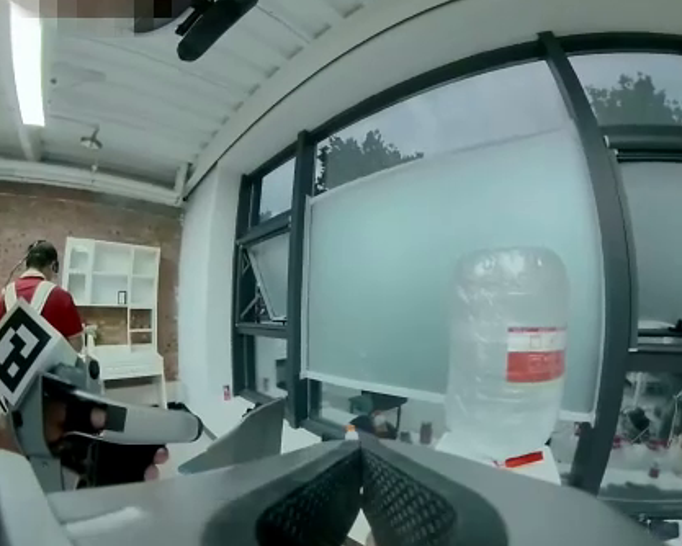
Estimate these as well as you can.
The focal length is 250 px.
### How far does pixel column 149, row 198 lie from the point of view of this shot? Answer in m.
2.585 meters

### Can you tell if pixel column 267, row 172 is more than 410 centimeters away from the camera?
no

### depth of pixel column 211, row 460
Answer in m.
0.742 meters

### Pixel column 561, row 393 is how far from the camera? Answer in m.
0.341 meters

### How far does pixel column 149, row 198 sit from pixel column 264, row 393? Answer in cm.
261.0 centimeters

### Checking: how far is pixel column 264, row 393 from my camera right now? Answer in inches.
86.1 inches

